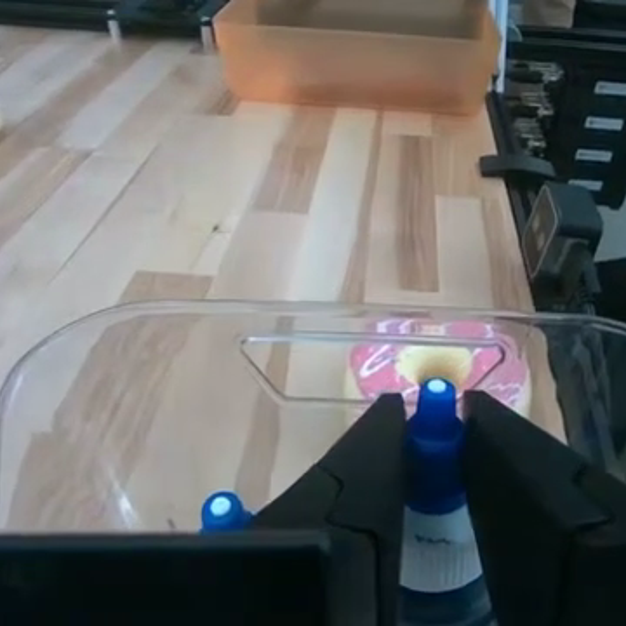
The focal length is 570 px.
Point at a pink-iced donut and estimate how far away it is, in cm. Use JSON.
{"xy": [388, 366], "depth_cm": 24.3}
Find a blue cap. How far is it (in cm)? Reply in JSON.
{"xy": [435, 426], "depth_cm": 10.1}
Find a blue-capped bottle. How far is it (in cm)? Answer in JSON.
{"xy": [442, 571], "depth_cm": 10.4}
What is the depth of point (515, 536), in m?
0.07
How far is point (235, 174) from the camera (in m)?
0.42
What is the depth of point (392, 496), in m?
0.07
